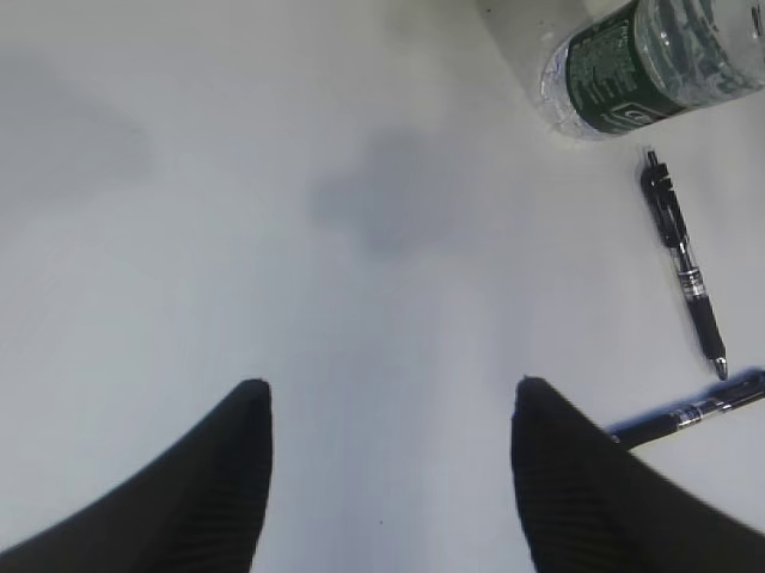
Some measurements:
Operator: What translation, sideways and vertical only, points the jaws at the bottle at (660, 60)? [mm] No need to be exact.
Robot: The gripper is lined up with the bottle at (660, 60) once it moves 114 mm to the right and 65 mm up.
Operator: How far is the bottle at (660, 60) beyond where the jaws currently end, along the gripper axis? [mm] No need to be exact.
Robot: The forward offset of the bottle at (660, 60) from the gripper's fingertips along the approach axis is 165 mm.
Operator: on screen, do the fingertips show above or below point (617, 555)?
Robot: In the image, the fingertips are above point (617, 555).
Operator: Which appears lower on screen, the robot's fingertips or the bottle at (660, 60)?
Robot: The robot's fingertips are lower in the image.
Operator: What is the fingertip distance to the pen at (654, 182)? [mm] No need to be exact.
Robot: The pen at (654, 182) lies roughly 288 mm from the fingertips.
